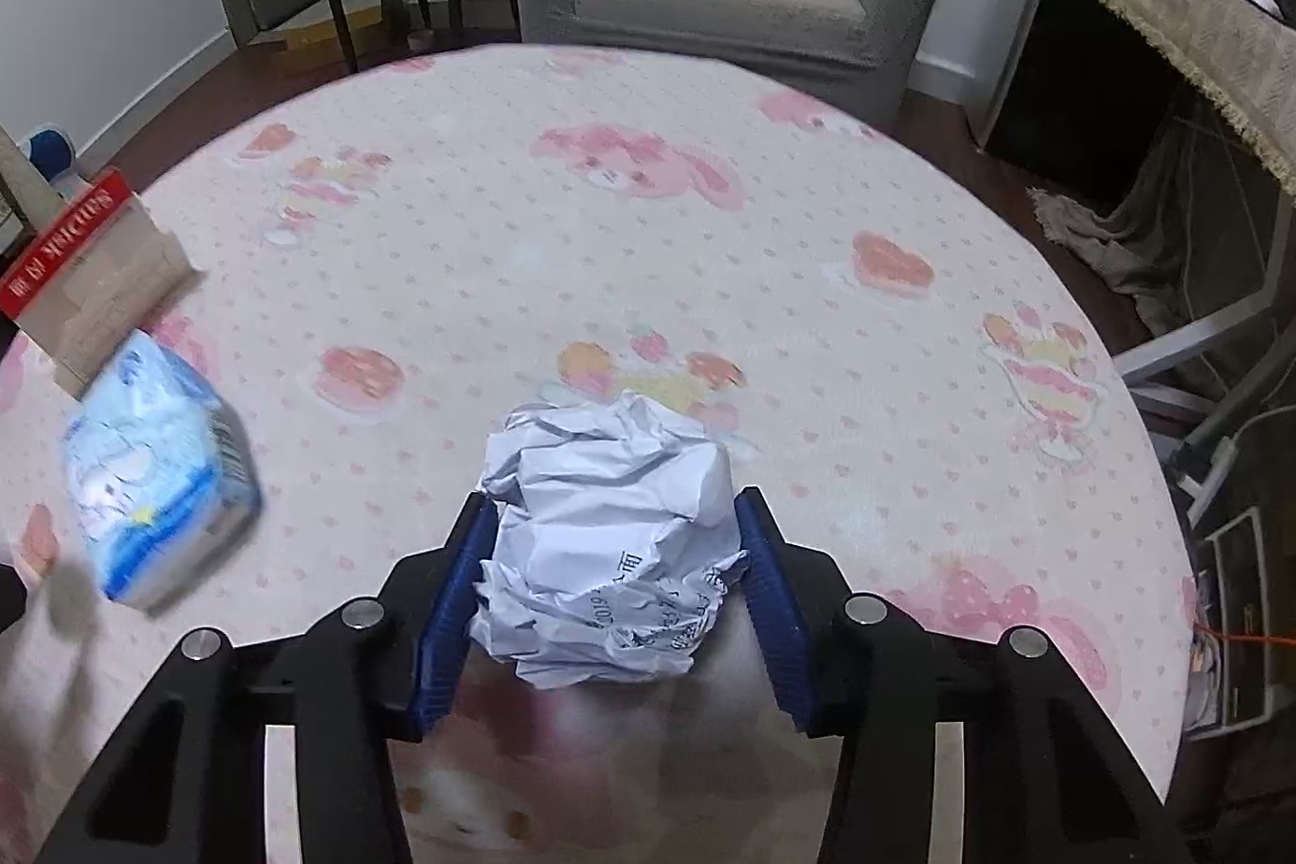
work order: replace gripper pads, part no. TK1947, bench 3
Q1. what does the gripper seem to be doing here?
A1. picking up crumpled paper

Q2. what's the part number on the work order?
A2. TK1947

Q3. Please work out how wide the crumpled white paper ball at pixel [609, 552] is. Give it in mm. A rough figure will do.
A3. 46 mm

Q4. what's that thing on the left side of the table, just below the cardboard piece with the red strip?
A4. it's a small soft plastic pack with a cartoon design, maybe tissues.

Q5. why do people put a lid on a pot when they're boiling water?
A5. it keeps the heat in so the water boils faster.

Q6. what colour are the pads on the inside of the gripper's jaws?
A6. dark blue

